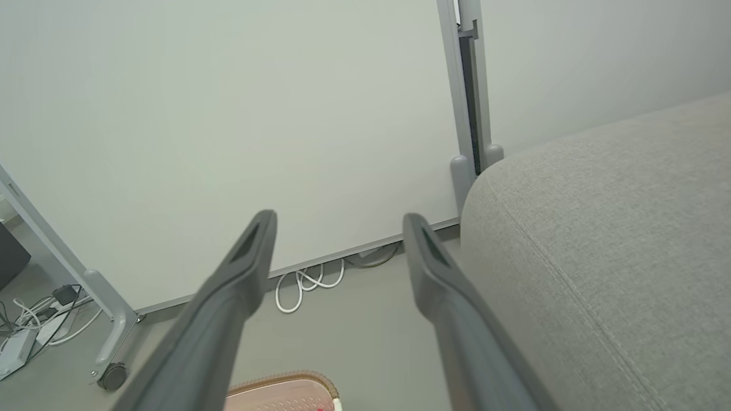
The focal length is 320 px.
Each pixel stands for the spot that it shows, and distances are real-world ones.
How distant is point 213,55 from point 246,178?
0.816 ft

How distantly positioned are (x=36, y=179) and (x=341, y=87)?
686mm

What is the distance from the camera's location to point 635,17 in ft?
2.017

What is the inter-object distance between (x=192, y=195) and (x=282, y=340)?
1.271 feet

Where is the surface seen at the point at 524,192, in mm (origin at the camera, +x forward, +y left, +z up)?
(376, -180, 15)

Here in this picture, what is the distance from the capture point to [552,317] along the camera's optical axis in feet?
0.895

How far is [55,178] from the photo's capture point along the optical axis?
0.622 m

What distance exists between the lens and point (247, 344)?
2.398ft

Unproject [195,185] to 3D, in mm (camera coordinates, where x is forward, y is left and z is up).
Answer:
(672, 372, 44)

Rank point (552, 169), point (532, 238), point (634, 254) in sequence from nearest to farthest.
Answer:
point (634, 254) < point (532, 238) < point (552, 169)

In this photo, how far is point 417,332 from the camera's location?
655mm

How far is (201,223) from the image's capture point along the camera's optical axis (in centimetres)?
71.9

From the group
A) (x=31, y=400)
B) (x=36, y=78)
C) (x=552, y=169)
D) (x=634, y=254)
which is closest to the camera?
(x=634, y=254)

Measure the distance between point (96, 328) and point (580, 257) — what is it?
127.9 centimetres

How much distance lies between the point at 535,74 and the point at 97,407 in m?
1.219

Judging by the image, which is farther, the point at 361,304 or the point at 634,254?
the point at 361,304

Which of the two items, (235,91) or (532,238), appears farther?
(235,91)

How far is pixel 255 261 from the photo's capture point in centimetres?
8.1

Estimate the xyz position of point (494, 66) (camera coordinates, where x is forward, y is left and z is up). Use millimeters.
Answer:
(634, -250, 271)

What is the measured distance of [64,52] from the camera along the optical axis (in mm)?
515

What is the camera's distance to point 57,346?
903 mm

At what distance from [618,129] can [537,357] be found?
1.046 feet

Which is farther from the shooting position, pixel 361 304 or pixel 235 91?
pixel 361 304
